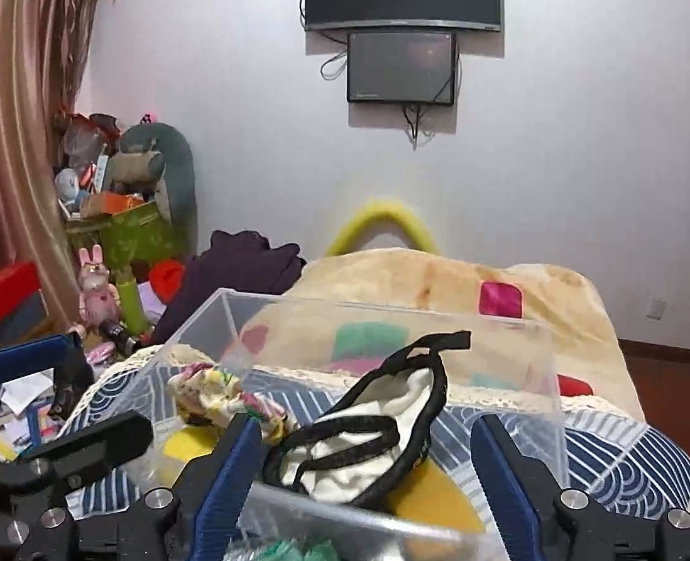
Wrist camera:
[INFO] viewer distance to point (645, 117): 1085 millimeters
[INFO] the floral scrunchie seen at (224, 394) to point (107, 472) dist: 97 millimeters
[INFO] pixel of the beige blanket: (438, 294)
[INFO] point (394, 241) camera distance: 1591 millimeters
